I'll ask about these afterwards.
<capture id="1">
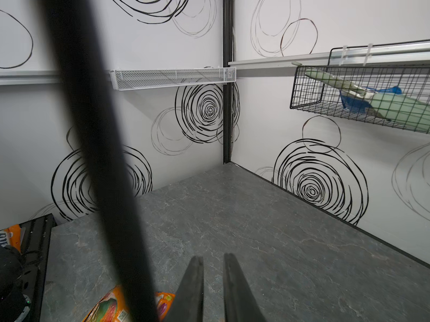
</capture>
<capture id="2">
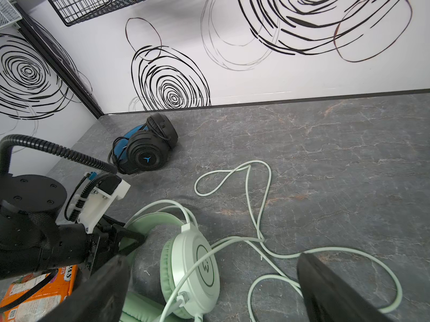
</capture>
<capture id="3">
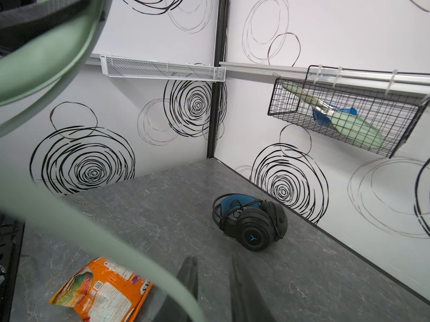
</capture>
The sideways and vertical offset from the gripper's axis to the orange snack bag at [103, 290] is 191 mm to the left and 249 mm down.
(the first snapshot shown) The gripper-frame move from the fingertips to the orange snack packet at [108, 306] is 173 mm to the left, 257 mm down and 108 mm forward.
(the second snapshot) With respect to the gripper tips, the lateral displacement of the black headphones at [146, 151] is 154 mm to the left.
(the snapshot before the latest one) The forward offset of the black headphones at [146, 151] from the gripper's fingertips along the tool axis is 333 mm.
